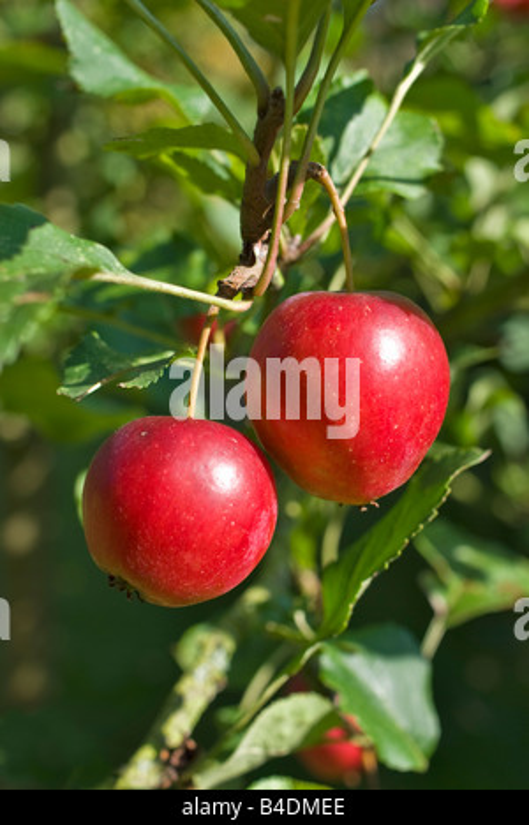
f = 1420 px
What's the distance to the ripe red apple near (376, 402) from the camera position? In inches, please. Answer in JSON.
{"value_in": 11.5}

quick check: the green leaf near (392, 533) or the spot at pixel (383, 698) closer to cam? Answer in JSON.
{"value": "green leaf near (392, 533)"}

Measure the straight-line distance from the ripe red apple near (376, 402) to the green leaf near (392, 533). In inches, please. Answer in JSON.
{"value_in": 2.1}

Quick one: the spot at pixel (350, 133) nearer the lens than the spot at pixel (312, 471)? Answer in JSON.
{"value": false}

